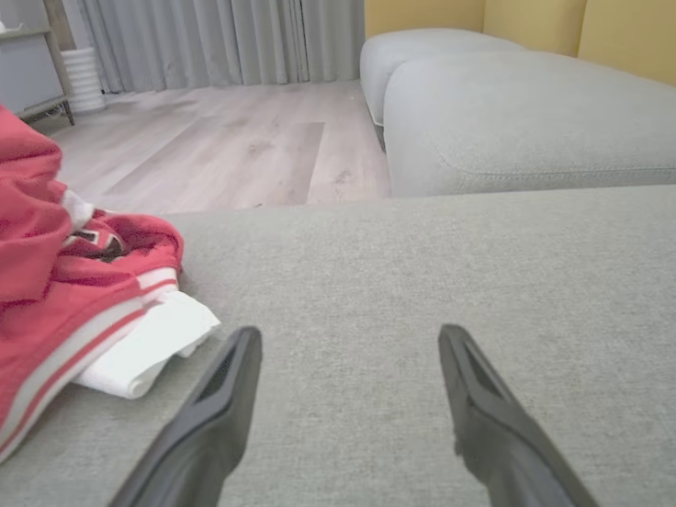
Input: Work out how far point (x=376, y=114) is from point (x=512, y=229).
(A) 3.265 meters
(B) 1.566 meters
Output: B
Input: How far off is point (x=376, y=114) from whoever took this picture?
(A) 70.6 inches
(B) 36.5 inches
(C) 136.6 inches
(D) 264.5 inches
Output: A
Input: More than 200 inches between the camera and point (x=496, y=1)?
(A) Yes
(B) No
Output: B
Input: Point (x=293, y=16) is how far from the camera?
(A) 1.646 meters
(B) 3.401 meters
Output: B
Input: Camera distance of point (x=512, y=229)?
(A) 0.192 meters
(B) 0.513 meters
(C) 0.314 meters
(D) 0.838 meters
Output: C
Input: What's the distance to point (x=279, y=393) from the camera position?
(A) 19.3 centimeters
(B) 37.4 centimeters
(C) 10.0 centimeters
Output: A
